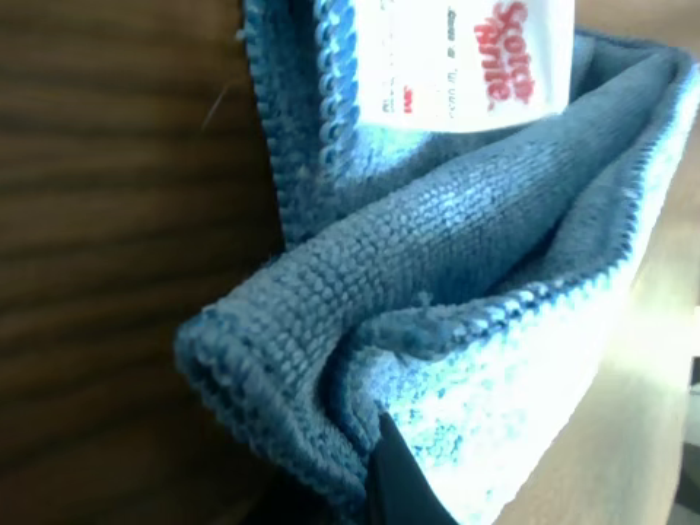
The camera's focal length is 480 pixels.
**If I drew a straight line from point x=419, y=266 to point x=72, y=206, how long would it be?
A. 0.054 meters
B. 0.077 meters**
A.

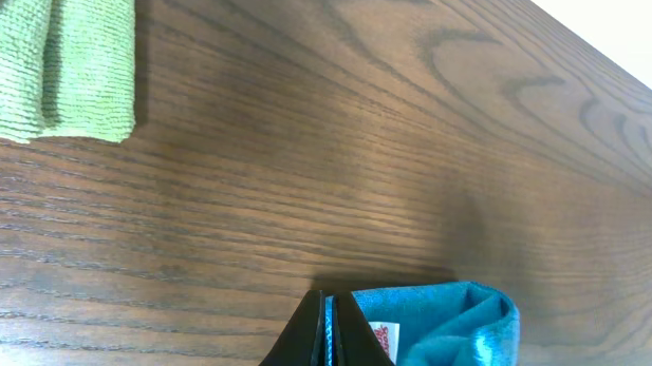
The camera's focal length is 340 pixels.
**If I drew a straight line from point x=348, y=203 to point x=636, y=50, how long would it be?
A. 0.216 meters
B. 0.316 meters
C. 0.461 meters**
C.

